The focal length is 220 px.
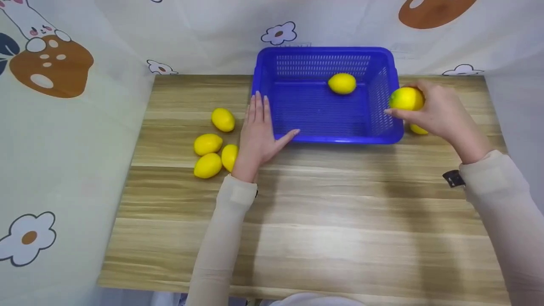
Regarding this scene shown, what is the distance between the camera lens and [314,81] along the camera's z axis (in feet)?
2.17

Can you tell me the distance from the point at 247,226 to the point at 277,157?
190 mm

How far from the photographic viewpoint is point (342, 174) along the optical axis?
1.875 feet

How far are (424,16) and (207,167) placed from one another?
0.59 m

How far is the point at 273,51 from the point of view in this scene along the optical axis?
1.953 ft

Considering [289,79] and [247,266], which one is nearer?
[247,266]

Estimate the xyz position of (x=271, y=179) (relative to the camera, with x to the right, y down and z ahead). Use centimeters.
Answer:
(-1.1, 7.3, 57.6)

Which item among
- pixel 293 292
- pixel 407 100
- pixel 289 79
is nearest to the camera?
pixel 407 100

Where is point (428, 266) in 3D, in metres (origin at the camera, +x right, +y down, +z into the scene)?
(0.339, 0.252, 0.491)

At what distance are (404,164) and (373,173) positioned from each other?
0.288ft

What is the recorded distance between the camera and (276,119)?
633 mm

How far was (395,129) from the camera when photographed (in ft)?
1.64

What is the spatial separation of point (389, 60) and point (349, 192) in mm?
345

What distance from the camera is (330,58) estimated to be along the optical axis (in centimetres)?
60.9

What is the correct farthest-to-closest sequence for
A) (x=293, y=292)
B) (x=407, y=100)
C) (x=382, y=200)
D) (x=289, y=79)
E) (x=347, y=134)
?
1. (x=289, y=79)
2. (x=347, y=134)
3. (x=382, y=200)
4. (x=293, y=292)
5. (x=407, y=100)

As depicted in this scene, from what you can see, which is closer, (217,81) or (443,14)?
(443,14)

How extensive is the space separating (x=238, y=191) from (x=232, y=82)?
41.5 centimetres

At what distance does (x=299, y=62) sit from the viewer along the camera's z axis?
62.4 centimetres

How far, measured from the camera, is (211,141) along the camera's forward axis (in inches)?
22.85

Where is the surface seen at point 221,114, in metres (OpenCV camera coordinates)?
(-0.147, -0.101, 0.604)

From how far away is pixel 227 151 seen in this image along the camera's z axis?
1.868 feet

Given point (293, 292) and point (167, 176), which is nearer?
point (293, 292)

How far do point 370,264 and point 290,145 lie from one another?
335mm
